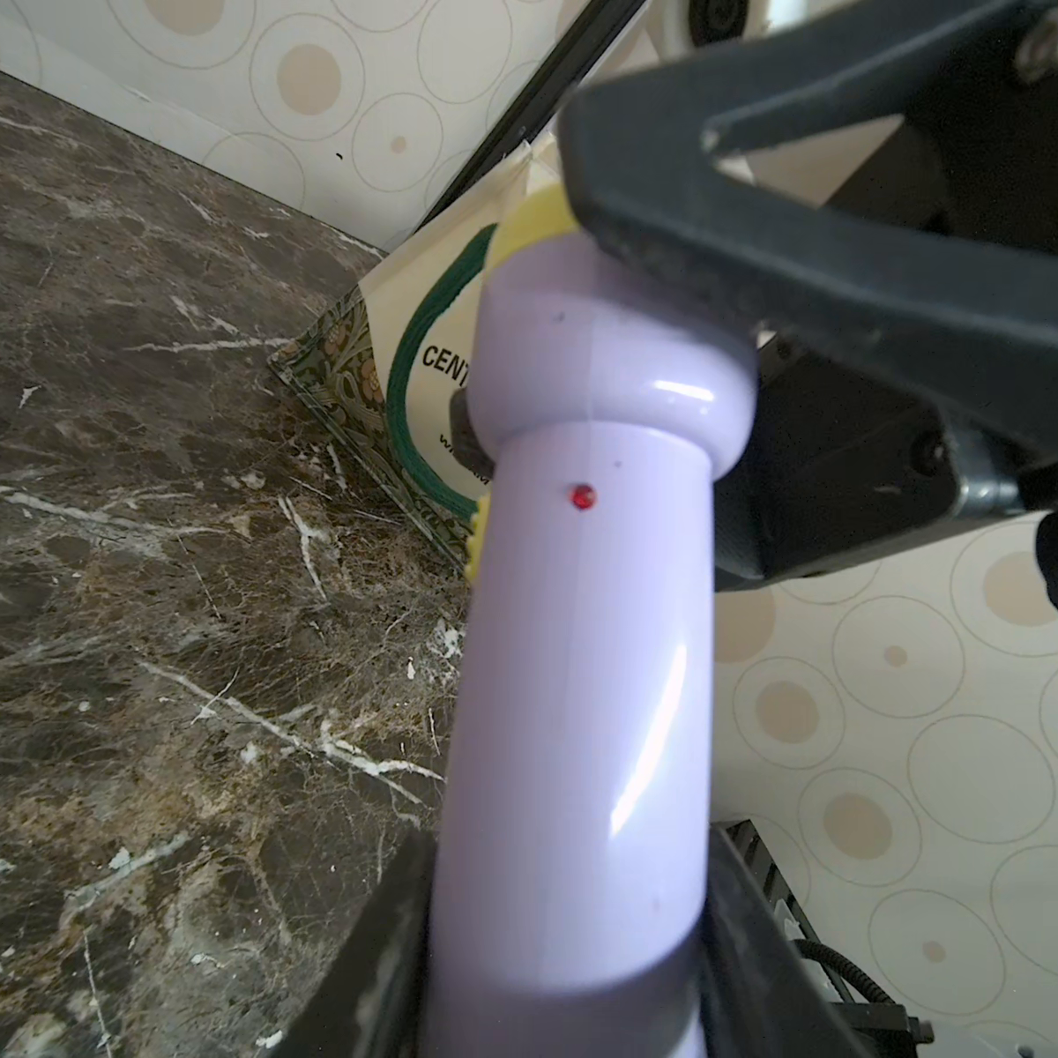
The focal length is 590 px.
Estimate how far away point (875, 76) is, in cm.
7.2
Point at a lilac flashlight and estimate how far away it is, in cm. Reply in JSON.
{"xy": [588, 686], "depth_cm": 7.1}
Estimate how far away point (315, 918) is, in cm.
25.9
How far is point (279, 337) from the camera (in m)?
0.460
